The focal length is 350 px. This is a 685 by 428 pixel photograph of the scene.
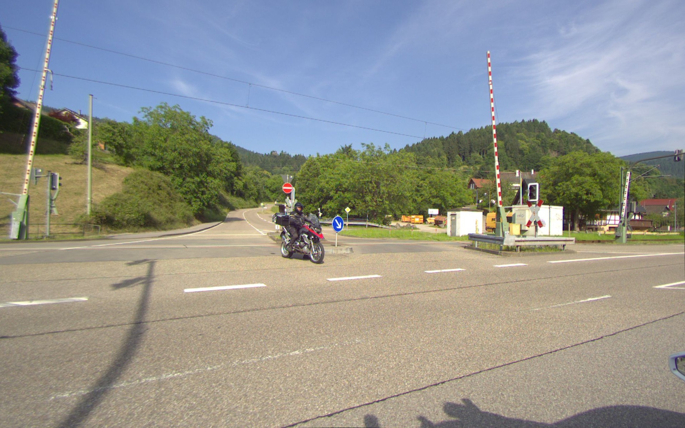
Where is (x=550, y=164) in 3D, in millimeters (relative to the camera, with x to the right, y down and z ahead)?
(32776, -8012, 56085)

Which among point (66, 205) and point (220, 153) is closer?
point (66, 205)

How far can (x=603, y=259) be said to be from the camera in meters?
12.9

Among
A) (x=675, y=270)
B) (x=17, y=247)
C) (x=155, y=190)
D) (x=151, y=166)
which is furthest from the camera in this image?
(x=151, y=166)

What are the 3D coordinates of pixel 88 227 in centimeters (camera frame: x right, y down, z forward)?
(-1605, 62, 2199)

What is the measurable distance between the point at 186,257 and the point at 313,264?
393cm

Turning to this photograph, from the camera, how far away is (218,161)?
1942 inches

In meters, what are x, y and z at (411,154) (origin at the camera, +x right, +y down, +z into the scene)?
(9.97, -8.87, 52.43)

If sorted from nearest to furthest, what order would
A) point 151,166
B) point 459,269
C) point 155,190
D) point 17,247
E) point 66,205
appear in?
point 459,269 < point 17,247 < point 66,205 < point 155,190 < point 151,166

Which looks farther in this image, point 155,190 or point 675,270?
point 155,190

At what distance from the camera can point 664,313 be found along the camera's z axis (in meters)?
5.78

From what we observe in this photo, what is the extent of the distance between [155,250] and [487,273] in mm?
10342

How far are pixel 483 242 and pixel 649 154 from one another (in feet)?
57.4

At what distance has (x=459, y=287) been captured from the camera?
7390 mm

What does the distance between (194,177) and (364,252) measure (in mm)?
37484

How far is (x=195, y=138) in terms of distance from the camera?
46.5m

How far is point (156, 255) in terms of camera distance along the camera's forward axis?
10.8 m

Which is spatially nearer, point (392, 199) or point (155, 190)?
point (155, 190)

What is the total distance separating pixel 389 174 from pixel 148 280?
47.5 meters

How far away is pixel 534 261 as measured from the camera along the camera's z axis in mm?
11652

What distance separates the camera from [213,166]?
4765 cm

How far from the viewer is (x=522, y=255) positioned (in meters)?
13.5

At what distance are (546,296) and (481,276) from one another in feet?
6.62
